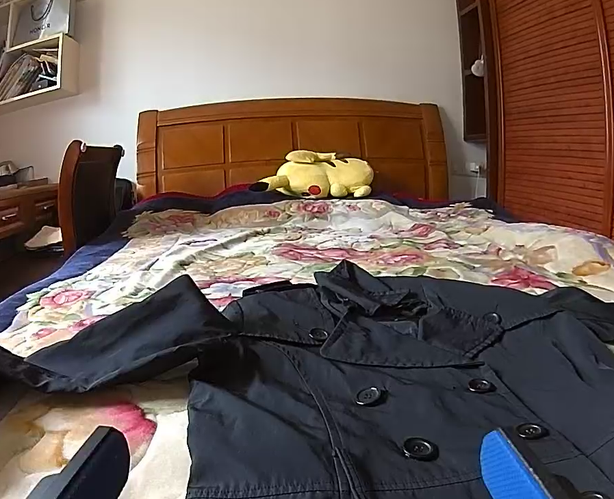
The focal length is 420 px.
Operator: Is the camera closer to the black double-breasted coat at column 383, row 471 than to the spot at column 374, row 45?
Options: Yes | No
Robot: Yes
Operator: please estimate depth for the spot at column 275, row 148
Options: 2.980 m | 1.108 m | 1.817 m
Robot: 1.817 m
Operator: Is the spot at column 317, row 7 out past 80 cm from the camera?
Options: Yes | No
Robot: Yes
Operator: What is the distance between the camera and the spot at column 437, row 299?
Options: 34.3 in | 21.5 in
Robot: 21.5 in
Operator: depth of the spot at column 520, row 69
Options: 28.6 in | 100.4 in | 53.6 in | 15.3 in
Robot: 53.6 in
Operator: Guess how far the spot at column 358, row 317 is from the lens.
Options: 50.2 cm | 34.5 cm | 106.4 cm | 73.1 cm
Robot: 50.2 cm
